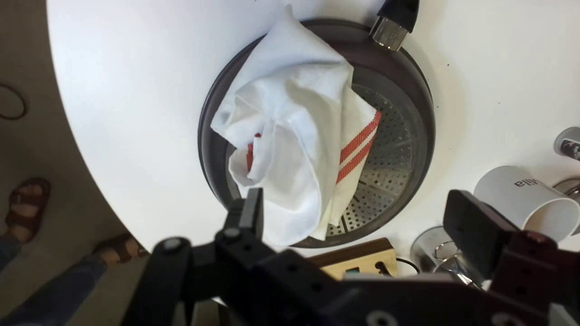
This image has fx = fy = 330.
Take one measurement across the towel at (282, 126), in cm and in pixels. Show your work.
Real size ≈ 16.8 cm
Endpoints: (227, 91), (359, 177)
Apparent size = √((359 − 227)² + (177 − 91)²) = 158 px
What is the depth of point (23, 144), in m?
1.183
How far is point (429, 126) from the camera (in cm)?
37.3
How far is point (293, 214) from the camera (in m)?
0.349
